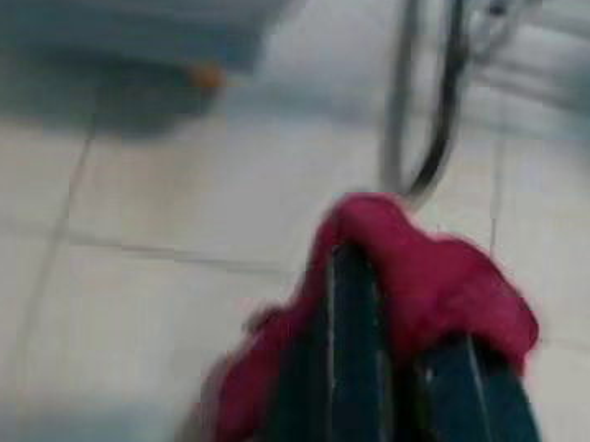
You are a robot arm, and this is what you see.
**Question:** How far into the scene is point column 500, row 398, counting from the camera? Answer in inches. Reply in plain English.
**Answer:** The camera is separated from point column 500, row 398 by 2.8 inches.

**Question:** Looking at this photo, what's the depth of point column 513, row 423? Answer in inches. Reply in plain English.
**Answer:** Looking through the camera, point column 513, row 423 is about 2.7 inches away.

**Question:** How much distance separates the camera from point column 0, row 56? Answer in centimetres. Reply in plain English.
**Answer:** The camera is separated from point column 0, row 56 by 95.3 centimetres.

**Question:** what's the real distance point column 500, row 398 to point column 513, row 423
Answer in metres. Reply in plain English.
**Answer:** distance from point column 500, row 398 to point column 513, row 423 is roughly 0.003 metres

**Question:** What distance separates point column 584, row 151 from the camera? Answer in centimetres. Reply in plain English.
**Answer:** Point column 584, row 151 is at a depth of 96.0 centimetres.

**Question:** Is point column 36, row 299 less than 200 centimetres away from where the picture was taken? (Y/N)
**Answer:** Y

